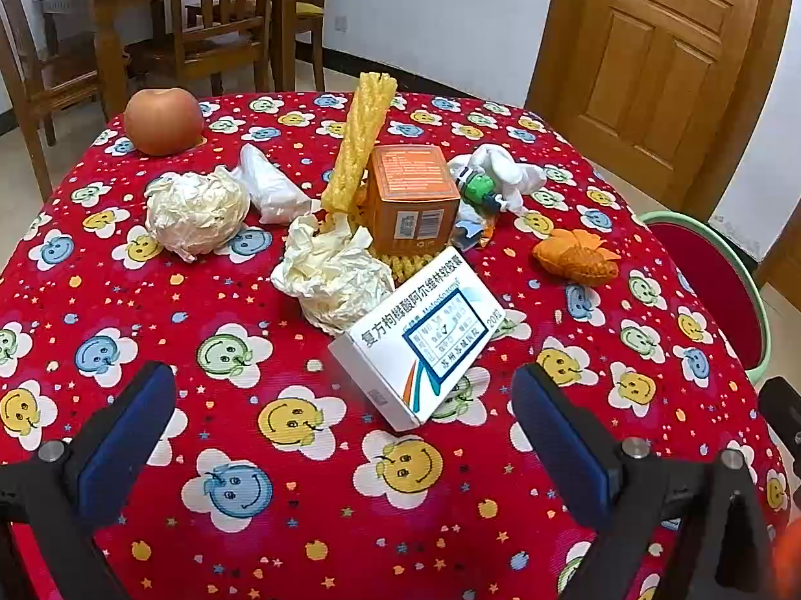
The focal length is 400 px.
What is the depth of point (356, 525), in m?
0.134
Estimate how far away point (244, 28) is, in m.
1.131
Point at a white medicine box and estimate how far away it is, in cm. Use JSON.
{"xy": [406, 352], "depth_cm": 16.0}
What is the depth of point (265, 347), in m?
0.200
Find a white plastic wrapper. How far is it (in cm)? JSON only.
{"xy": [194, 211], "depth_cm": 21.6}
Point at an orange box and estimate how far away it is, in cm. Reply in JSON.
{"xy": [410, 208], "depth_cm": 20.7}
